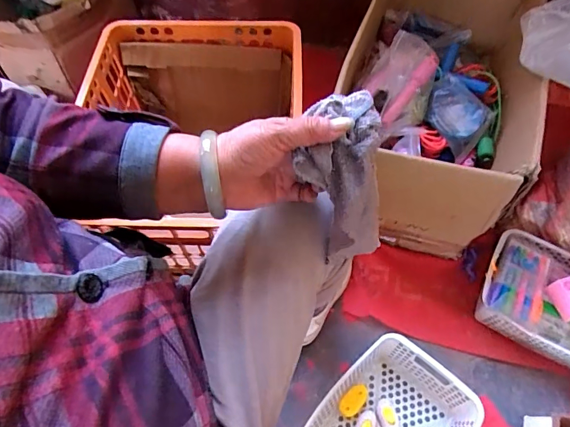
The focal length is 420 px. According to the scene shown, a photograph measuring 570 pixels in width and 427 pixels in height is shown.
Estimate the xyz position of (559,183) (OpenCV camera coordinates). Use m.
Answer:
(0.515, -0.057, 0.792)

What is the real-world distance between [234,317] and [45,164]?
0.20m

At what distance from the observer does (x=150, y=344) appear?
0.26m

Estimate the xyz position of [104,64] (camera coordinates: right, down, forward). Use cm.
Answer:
(-37.7, -31.1, 86.3)

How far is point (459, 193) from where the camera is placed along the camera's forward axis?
0.67m

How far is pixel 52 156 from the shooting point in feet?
1.08

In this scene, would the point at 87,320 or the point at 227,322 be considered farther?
the point at 227,322

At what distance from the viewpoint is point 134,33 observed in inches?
34.12

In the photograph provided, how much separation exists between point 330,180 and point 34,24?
0.88 meters

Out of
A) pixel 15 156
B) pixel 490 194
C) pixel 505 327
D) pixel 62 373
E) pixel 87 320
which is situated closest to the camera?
pixel 62 373

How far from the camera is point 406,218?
78.3 centimetres

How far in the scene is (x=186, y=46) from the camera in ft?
2.90

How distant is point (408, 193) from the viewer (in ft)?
2.27

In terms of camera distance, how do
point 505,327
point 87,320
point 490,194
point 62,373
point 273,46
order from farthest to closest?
point 273,46, point 505,327, point 490,194, point 87,320, point 62,373

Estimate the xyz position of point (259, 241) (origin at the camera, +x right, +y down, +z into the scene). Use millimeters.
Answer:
(-25, 26, 397)

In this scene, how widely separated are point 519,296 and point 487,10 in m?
0.63

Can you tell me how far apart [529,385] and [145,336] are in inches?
30.89

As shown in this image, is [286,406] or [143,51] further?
[143,51]

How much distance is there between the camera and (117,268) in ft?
0.91

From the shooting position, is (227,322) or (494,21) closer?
(227,322)

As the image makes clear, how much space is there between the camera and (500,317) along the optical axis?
0.75m

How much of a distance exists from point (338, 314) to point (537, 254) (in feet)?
1.30

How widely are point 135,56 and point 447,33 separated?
70.4 cm
